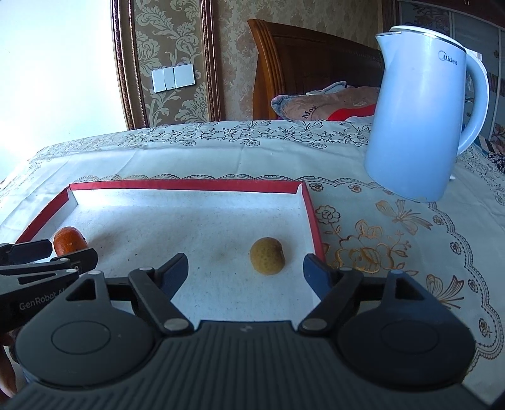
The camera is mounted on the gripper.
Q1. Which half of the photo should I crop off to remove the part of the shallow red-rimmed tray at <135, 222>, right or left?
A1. Left

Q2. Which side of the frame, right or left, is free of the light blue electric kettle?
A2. Left

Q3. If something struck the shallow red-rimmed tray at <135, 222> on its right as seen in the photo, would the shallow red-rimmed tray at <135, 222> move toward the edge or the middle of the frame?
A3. The edge

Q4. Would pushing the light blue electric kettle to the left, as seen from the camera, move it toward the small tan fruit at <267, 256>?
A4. Yes

